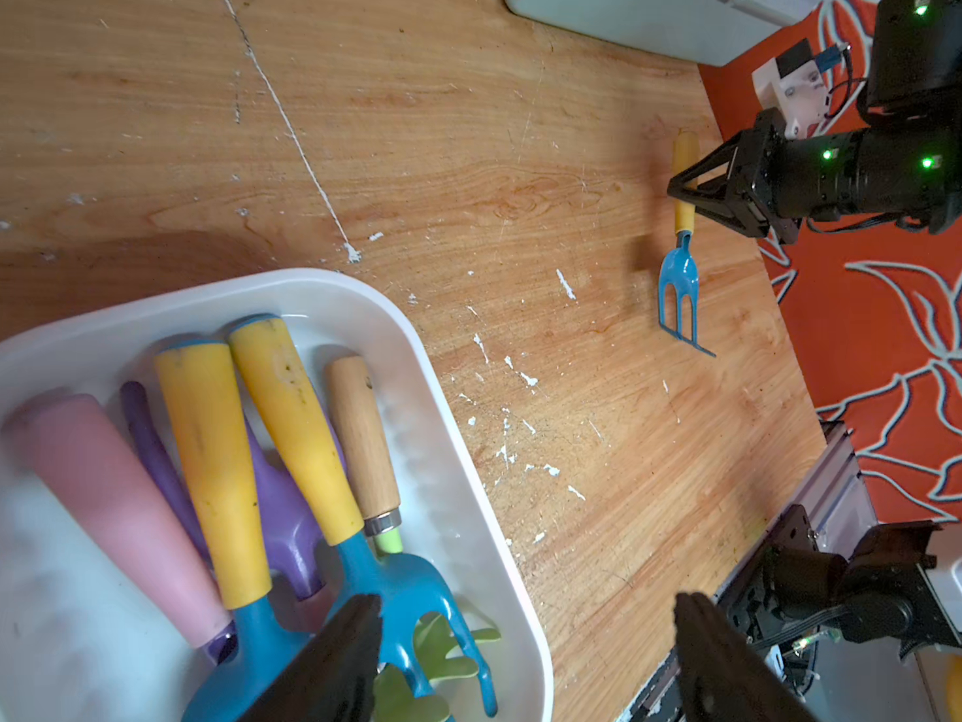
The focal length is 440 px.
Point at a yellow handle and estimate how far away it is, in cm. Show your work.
Pixel: (195, 369)
Edges: (188, 344), (258, 599)
Size in the image = √((258 - 188)² + (599 - 344)²) = 264 px
Physical size ≈ 10.0 cm
Distance = focal length · physical size / size in the image = 440 · 10.0 / 264 = 16.7 cm
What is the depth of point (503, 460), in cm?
30.4
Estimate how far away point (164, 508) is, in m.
0.172
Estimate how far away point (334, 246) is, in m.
0.264
